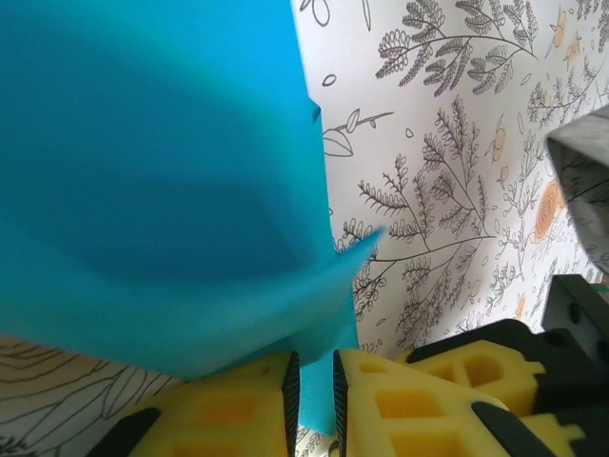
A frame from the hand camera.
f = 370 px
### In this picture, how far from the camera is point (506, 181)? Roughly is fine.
about 17 centimetres

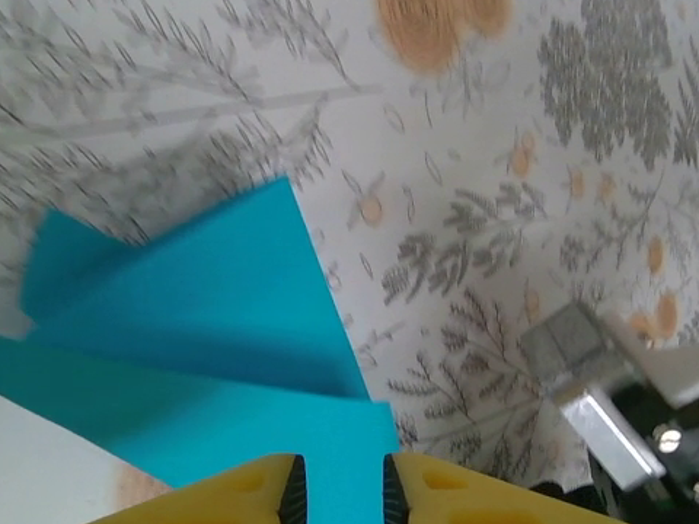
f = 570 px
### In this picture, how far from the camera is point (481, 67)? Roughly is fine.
about 23 centimetres

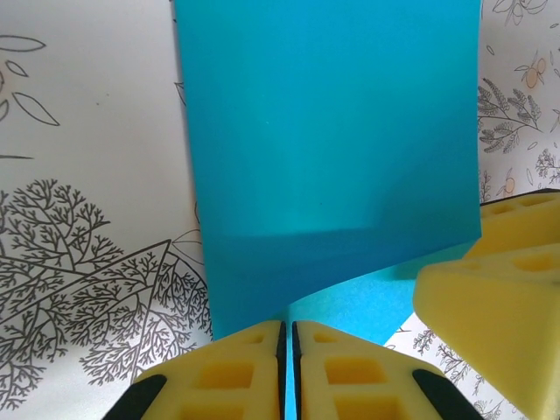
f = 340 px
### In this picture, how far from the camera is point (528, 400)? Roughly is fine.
about 8 centimetres

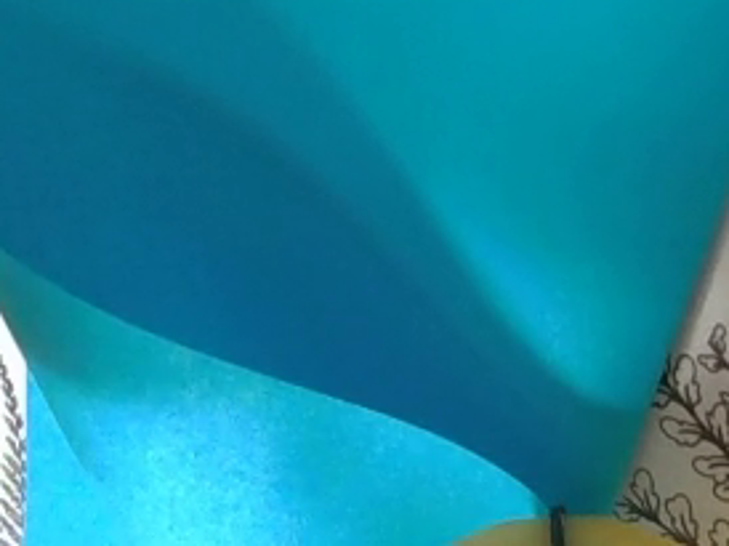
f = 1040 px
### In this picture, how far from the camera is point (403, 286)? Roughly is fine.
about 11 centimetres

